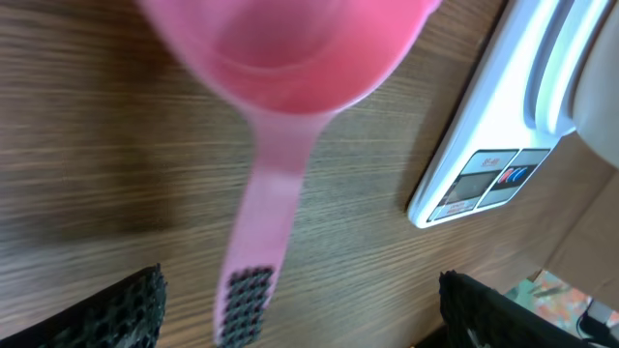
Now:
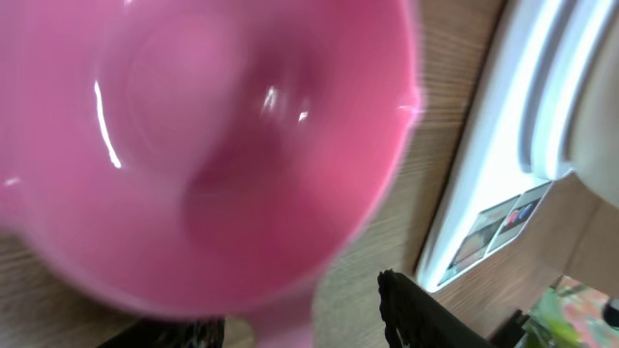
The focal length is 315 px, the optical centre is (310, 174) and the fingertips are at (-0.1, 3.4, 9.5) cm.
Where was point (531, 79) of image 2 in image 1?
[550, 20]
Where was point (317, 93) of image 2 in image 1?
out of view
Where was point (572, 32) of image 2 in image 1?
out of view
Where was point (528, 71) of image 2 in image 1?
[547, 12]
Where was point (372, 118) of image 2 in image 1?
out of view
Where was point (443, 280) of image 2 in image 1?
[433, 218]
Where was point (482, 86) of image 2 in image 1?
[501, 23]
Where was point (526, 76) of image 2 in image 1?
[544, 18]
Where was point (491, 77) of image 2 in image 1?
[512, 14]
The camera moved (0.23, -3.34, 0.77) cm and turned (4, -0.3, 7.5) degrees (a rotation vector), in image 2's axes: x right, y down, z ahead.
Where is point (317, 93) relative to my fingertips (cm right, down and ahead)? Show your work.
Same point in image 1: out of view, so can't triangulate
Depth ≈ 8.6 cm
Right of the camera = (x - centre x) × depth / focal length = (317 - 310) × 8.6 / 315 = 0.2 cm
Down from the camera = (y - centre y) × depth / focal length = (93 - 174) × 8.6 / 315 = -2.2 cm
From the fingertips = (right, down, depth) - fingertips = (0.2, -2.2, 8.6) - (-0.1, 3.4, 9.5) = (0.3, -5.6, -0.9) cm
Between the fingers? no
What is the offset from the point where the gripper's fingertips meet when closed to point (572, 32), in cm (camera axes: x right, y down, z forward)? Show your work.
Same point in image 1: out of view, so can't triangulate
Depth ≈ 12.4 cm
Right of the camera = (x - centre x) × depth / focal length = (572 - 310) × 12.4 / 315 = 10.3 cm
Down from the camera = (y - centre y) × depth / focal length = (32 - 174) × 12.4 / 315 = -5.6 cm
From the fingertips = (right, down, depth) - fingertips = (10.3, -5.6, 12.4) - (-0.1, 3.4, 9.5) = (10.4, -9.0, 2.9) cm
Between the fingers? no
